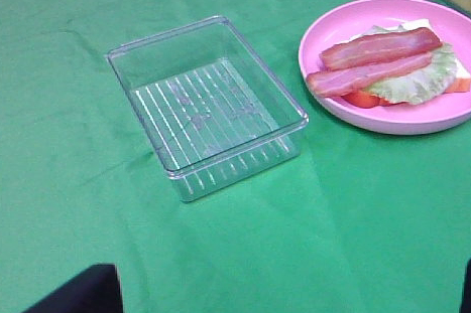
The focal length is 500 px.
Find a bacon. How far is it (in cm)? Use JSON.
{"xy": [383, 46], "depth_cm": 52.6}
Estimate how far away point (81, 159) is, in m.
0.474
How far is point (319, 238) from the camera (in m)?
0.413
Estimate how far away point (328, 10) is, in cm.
63.2
